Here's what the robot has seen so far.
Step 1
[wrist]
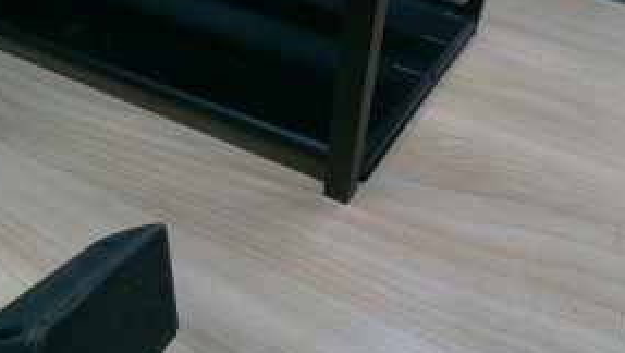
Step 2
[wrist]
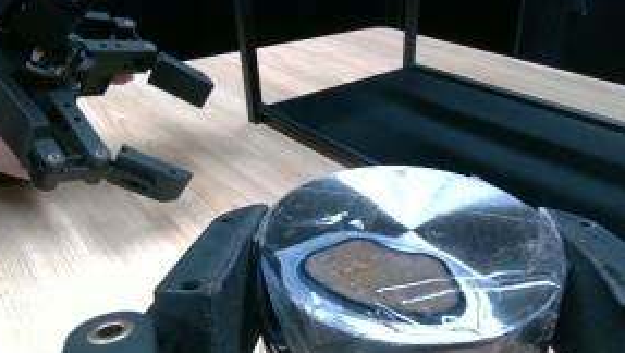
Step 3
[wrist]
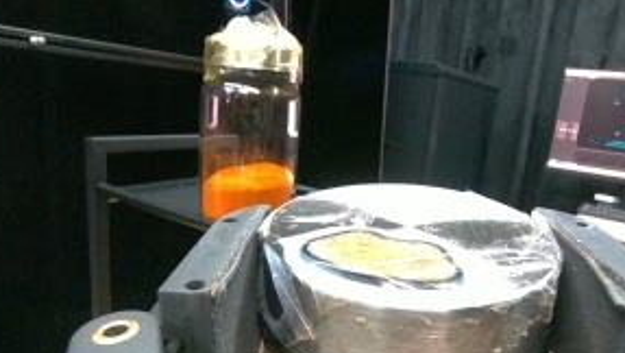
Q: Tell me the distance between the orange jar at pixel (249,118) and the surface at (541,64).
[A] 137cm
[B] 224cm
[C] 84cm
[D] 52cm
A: [B] 224cm
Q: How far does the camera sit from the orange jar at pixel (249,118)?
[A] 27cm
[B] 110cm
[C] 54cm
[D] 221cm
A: [A] 27cm
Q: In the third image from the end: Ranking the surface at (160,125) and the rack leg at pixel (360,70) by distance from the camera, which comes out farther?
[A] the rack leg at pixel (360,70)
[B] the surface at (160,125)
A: [B] the surface at (160,125)
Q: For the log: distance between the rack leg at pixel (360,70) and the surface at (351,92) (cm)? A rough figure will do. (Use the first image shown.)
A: 1cm.
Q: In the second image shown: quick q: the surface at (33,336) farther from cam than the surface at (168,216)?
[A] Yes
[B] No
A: [B] No
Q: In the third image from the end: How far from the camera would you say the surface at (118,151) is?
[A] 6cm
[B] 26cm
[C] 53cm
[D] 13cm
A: [B] 26cm
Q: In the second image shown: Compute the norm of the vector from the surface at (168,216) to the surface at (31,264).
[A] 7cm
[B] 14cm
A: [A] 7cm
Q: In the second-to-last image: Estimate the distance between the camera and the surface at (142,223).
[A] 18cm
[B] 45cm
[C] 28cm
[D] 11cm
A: [C] 28cm
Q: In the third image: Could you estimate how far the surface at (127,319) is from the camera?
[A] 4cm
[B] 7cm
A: [B] 7cm
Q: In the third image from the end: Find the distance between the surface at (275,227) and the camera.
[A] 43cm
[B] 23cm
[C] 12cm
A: [B] 23cm
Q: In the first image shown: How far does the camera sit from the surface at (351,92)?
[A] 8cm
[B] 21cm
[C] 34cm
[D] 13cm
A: [B] 21cm
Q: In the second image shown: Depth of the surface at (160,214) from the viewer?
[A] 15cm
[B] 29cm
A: [B] 29cm
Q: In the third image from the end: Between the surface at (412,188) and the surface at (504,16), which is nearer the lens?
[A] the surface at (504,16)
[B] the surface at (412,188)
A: [B] the surface at (412,188)
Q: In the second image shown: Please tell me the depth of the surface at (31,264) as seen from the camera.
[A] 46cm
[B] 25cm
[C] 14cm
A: [B] 25cm
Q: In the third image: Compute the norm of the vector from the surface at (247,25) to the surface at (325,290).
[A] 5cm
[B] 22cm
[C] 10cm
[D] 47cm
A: [B] 22cm
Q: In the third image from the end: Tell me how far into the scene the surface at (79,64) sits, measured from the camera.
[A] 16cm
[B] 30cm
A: [B] 30cm
